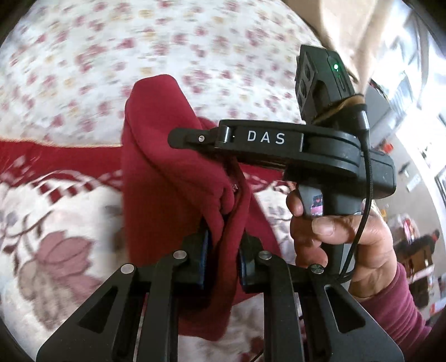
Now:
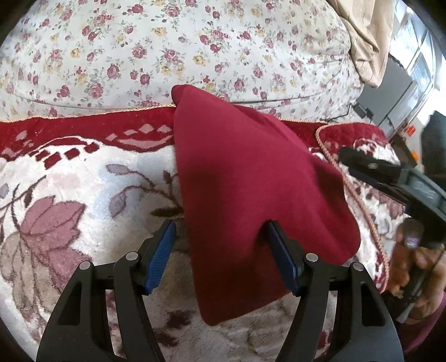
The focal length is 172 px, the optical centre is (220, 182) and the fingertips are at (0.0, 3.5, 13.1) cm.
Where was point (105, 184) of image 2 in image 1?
[105, 224]
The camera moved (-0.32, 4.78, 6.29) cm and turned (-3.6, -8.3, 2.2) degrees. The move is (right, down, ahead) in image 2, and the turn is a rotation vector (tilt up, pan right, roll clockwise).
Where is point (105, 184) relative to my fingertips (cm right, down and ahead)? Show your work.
In image 1: (105, 224)
Lens distortion: too large to triangulate
Estimated depth ≈ 15.4 cm
Right of the camera ≈ -12.3 cm
Down from the camera ≈ 0.2 cm
From the fingertips = (right, down, depth) − fingertips = (-12.3, 0.2, 15.4) − (0.0, 3.5, 13.1) = (-12.3, -3.3, 2.3) cm
Is that point where the fingertips would close? no
